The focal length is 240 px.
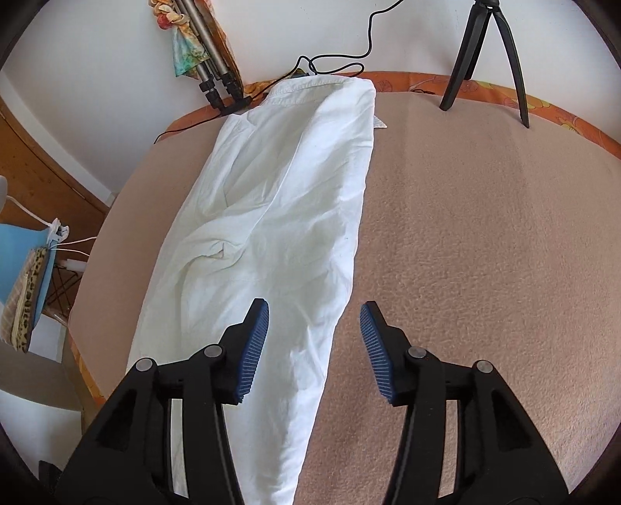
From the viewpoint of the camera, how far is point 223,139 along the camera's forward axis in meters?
0.270

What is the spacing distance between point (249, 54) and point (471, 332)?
0.511 metres

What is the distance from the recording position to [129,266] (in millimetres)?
274

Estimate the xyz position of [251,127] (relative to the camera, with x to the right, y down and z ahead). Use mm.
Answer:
(-78, -157, 283)

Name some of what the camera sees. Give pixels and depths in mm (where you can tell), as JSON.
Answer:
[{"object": "black tripod", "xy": [473, 45]}, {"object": "black cable", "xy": [370, 35]}, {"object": "white shirt", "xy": [271, 214], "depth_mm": 192}, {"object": "beige-covered table", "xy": [484, 253], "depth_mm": 153}]

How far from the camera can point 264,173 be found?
244 mm

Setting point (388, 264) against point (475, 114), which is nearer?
point (388, 264)

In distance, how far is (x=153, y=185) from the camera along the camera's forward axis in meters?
0.358

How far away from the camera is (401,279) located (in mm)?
165

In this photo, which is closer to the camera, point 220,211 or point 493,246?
point 493,246

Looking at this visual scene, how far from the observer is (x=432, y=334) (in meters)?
0.141

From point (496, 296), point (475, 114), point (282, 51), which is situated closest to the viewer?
point (496, 296)

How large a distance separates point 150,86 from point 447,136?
2.194ft

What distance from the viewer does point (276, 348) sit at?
0.468 ft

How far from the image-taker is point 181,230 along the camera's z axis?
0.222 meters

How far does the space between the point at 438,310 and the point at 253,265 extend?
0.454 ft

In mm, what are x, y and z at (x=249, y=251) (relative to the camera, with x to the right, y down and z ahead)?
(-47, 3, 182)

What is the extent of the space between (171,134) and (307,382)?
0.592 meters
